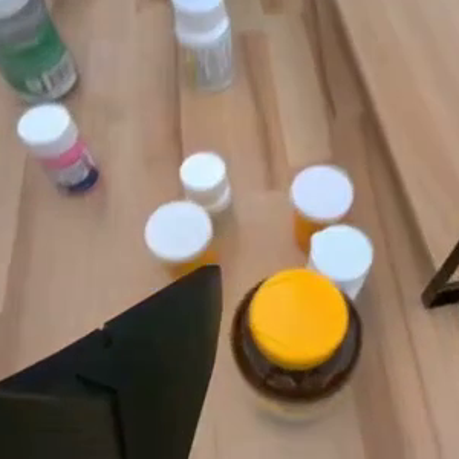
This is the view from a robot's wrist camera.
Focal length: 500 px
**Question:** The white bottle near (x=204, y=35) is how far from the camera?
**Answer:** ~17.1 in

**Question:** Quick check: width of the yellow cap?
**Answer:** ~1.8 in

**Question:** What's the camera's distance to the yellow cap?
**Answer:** ~9.5 in

